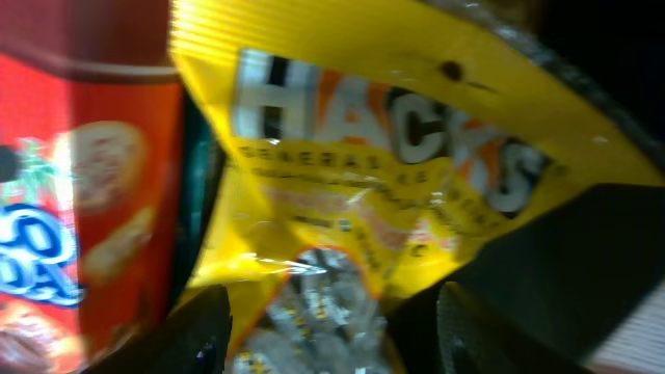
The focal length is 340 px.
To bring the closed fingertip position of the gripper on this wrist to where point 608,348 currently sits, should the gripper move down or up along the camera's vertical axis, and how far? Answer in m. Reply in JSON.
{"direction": "down", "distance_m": 0.053}

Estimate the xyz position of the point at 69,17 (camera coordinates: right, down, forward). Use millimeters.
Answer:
(-42, -27, 53)

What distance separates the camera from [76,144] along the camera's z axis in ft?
0.208

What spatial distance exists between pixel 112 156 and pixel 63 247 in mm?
23

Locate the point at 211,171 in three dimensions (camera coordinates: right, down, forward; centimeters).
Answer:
(-4.0, -0.5, 11.5)

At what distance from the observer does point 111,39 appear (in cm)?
6.1

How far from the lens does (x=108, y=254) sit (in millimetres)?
82

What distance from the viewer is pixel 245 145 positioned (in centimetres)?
7.9

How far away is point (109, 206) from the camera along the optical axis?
7.6 centimetres

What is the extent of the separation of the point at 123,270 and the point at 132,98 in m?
0.048

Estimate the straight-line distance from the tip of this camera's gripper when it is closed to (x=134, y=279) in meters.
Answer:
0.057

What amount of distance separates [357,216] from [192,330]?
0.046 metres

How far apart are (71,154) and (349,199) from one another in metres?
0.058

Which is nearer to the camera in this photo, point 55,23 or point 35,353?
point 55,23

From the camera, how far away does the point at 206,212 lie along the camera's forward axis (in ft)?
0.401

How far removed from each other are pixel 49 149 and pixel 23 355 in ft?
0.216

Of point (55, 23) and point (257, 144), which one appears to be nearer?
point (55, 23)

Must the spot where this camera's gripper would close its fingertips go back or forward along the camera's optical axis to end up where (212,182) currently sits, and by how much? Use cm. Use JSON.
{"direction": "forward", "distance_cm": 2.2}

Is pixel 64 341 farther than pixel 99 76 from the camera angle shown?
Yes

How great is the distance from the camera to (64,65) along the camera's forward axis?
5.7 centimetres

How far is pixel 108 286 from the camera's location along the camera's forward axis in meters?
0.087

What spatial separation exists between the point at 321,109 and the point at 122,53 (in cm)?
4.0

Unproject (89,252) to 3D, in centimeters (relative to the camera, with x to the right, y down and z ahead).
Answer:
(-5.5, 1.5, 7.6)

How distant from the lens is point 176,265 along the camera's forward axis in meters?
0.125

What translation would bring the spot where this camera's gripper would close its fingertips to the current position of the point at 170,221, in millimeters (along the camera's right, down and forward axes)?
(-52, -23, 16)
